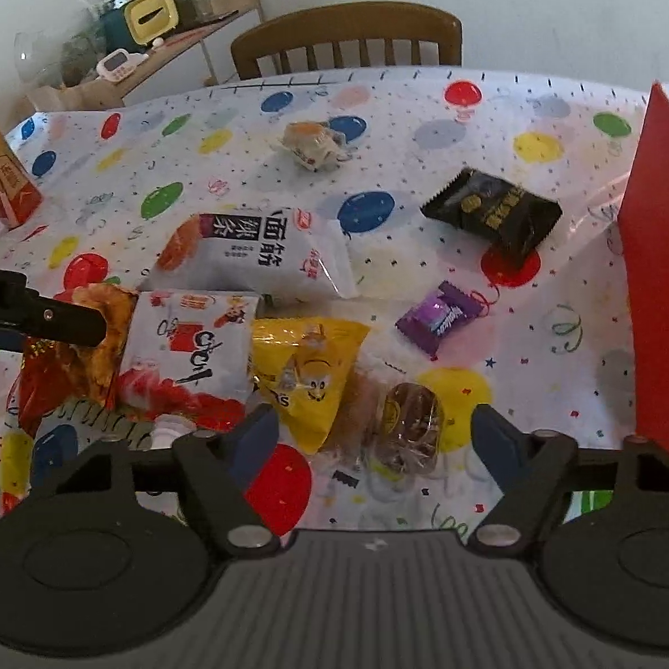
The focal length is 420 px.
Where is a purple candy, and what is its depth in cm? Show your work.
Position in the image: (438, 316)
Opposite edges: (425, 298), (454, 331)
Size in the image = √((454 - 425)² + (331 - 298)²) = 44 px
True size ≈ 2.5 cm
Depth = focal length · true size / size in the image = 420 · 2.5 / 44 = 23.9 cm
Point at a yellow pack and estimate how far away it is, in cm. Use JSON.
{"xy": [305, 369], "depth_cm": 18.8}
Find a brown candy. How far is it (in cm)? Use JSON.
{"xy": [407, 432], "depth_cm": 15.9}
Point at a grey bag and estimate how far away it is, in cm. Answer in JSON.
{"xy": [260, 253], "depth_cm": 23.1}
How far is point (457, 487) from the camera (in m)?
0.17
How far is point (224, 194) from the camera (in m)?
0.34
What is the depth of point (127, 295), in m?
0.22
